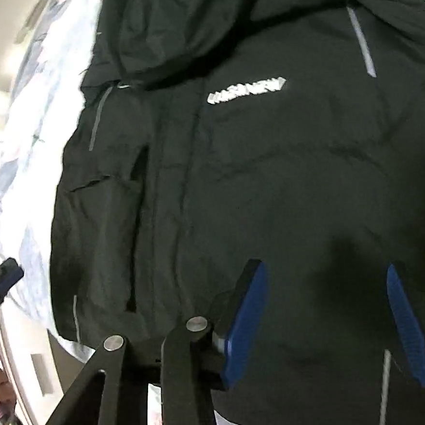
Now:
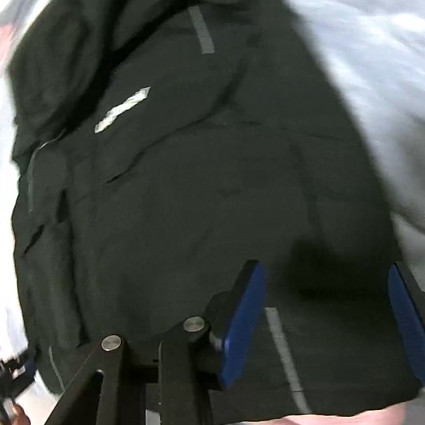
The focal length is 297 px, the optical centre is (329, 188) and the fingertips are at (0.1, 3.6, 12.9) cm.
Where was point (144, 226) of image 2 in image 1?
[259, 231]
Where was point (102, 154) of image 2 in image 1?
[212, 130]
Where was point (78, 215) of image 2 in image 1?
[159, 182]
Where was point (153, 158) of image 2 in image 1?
[288, 165]
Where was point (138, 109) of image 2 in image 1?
[269, 99]
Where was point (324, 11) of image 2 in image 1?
out of view
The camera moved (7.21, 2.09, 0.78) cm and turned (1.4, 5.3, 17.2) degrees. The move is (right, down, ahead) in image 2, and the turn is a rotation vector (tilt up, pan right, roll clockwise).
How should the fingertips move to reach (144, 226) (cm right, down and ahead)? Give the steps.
In image 1: (259, 231)
Lens distortion: too large to triangulate
Depth ≈ 16.9 cm
Right of the camera ≈ -12.3 cm
Down from the camera ≈ 2.5 cm
From the fingertips = (right, down, depth) − fingertips = (-12.3, 2.5, 16.9) − (0.1, 3.6, 12.9) = (-12.4, -1.1, 4.0) cm
Between the fingers? no
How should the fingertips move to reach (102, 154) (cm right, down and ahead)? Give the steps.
In image 1: (212, 130)
Lens distortion: too large to triangulate
Depth ≈ 18.8 cm
Right of the camera ≈ -18.4 cm
Down from the camera ≈ -2.8 cm
From the fingertips = (right, down, depth) − fingertips = (-18.4, -2.8, 18.8) − (0.1, 3.6, 12.9) = (-18.5, -6.4, 5.9) cm
Between the fingers? no
